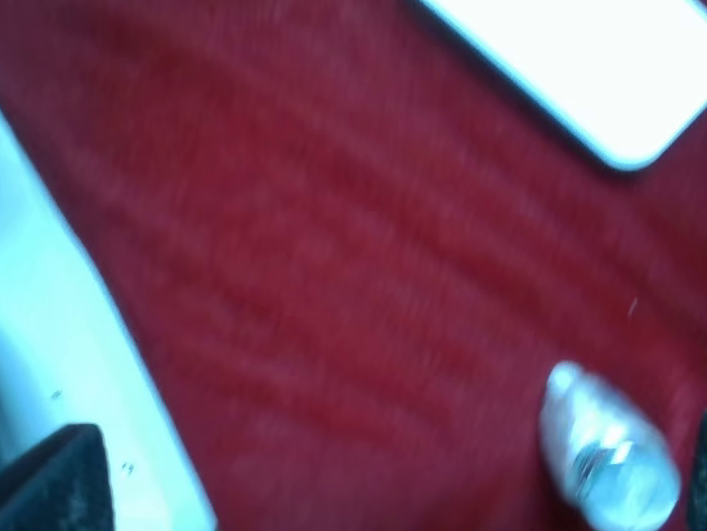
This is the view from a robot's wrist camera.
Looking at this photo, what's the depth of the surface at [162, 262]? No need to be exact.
Roughly 14 in.

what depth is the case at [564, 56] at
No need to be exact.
Roughly 12 in.

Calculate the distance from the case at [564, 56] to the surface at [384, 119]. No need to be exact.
Roughly 3 in.

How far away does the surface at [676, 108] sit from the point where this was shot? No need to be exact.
Roughly 12 in.

